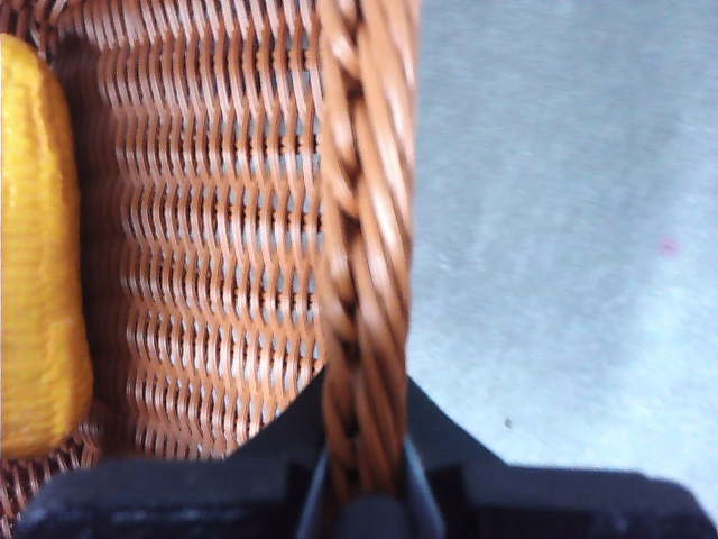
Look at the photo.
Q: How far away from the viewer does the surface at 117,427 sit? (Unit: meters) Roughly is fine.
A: 0.20 meters.
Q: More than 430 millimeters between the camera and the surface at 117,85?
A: Nope.
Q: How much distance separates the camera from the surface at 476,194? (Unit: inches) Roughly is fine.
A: 12 inches.
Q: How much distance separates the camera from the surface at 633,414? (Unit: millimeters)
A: 288 millimeters.
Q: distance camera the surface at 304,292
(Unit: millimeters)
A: 168 millimeters.
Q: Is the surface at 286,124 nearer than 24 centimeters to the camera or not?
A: Yep.
